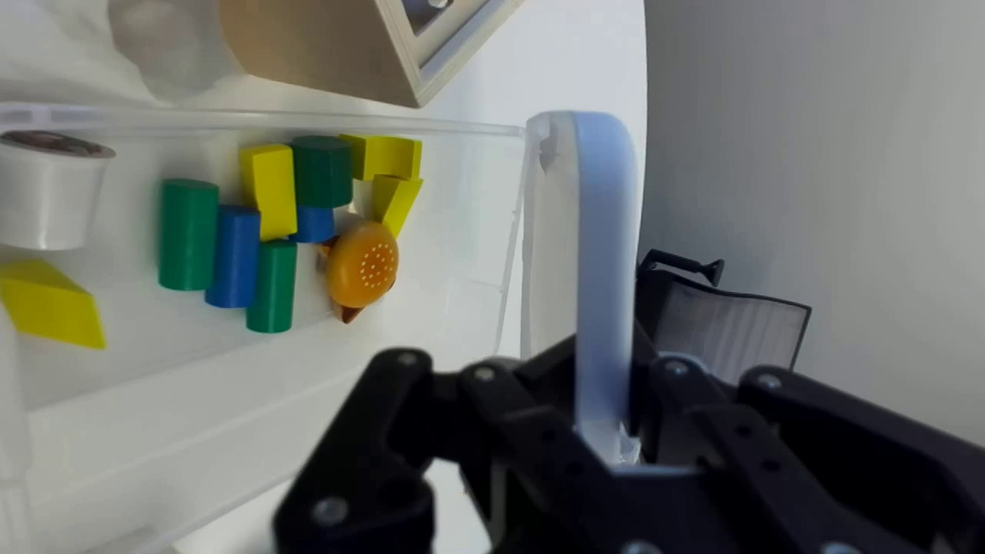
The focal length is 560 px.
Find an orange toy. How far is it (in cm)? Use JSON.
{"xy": [360, 252], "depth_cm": 45.3}
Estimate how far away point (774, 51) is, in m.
2.451
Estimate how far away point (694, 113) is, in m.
2.722
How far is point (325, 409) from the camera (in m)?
0.509
